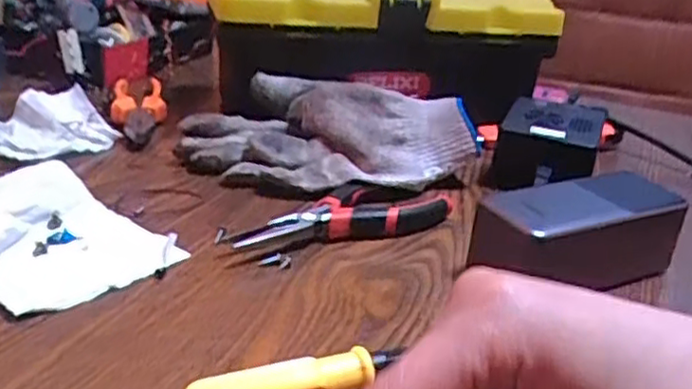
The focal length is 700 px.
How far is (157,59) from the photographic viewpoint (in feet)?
2.25

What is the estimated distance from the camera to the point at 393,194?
0.50 m

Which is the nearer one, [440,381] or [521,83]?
[440,381]

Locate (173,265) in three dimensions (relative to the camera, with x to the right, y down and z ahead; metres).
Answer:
(-0.098, 0.040, 0.397)

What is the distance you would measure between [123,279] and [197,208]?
96 mm

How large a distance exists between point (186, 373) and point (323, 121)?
249mm

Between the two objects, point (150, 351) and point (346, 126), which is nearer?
point (150, 351)

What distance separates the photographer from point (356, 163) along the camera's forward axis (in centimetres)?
50.5

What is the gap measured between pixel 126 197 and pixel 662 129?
0.50 m

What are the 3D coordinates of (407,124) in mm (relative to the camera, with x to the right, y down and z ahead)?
(48, -54, 541)

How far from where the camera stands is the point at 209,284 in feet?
1.27

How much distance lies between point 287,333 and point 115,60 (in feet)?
1.32

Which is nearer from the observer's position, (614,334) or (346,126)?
(614,334)

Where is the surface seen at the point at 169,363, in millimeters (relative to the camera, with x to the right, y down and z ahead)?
(-83, 79, 325)

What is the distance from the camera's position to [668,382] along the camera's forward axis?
0.17 meters

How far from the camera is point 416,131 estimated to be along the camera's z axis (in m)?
0.54

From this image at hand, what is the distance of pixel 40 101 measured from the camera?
22.41 inches

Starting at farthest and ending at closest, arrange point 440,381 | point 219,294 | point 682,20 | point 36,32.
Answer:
point 682,20
point 36,32
point 219,294
point 440,381

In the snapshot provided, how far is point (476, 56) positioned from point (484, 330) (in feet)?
1.65

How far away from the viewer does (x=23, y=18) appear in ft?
2.21

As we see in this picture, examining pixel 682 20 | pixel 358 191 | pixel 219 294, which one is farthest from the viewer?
pixel 682 20

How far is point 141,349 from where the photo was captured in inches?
13.06

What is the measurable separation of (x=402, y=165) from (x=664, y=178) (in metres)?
0.26
